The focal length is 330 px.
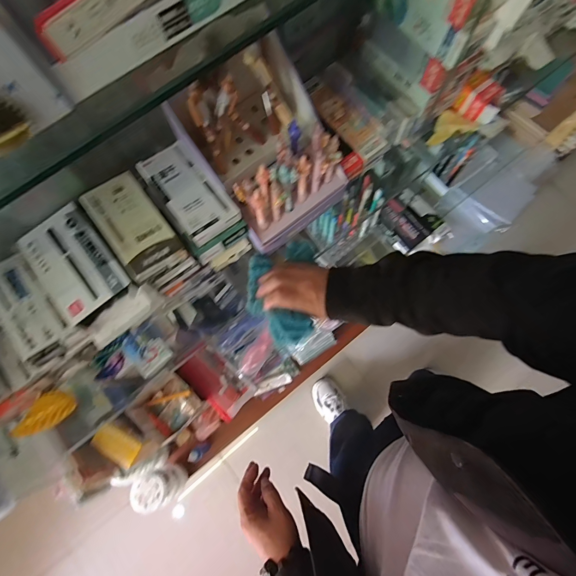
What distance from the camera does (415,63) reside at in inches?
18.64

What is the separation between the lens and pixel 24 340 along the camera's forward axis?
0.398 metres

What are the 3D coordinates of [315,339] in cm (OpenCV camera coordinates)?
(9.0, 16.7, 105.3)

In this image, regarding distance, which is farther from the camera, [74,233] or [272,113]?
[272,113]

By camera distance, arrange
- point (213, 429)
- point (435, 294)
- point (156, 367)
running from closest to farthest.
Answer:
point (435, 294), point (156, 367), point (213, 429)

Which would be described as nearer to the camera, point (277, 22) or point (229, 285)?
point (277, 22)

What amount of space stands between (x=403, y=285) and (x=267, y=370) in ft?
2.672

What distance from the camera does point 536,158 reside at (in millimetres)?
1281

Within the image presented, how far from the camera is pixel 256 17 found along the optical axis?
39.6 cm

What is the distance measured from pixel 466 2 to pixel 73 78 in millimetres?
435

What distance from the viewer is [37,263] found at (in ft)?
1.371

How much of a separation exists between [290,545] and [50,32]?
0.539 m

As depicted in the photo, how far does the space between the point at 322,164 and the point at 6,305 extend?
439 millimetres

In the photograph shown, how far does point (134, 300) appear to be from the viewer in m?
0.430

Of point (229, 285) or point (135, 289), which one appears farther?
point (229, 285)

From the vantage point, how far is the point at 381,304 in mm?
425

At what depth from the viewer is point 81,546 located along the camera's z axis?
1182 millimetres

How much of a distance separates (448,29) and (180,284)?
49.0 cm

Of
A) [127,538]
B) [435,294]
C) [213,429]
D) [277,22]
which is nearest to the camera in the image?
[435,294]

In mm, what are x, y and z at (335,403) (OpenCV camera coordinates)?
(170, 413, 1167)

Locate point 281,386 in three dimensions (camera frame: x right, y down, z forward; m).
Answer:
(-0.023, 0.337, 1.118)

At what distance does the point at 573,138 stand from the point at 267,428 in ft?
5.248

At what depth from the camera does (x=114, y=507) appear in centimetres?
133.1
